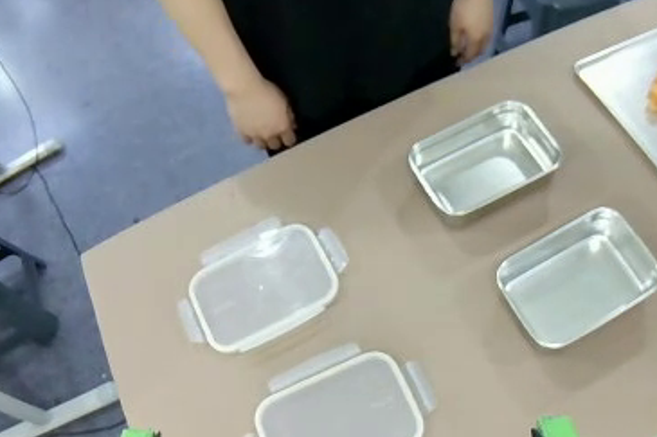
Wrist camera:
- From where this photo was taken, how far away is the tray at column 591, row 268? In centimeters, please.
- About 80.3 centimeters.
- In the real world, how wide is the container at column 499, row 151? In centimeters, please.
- Something like 11.7 centimeters.
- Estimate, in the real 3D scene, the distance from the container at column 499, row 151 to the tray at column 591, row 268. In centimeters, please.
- Best guess: 21.6 centimeters.
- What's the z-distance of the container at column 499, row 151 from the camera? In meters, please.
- 0.901 meters or so.
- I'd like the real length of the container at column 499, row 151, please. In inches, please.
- Around 7.4 inches long.
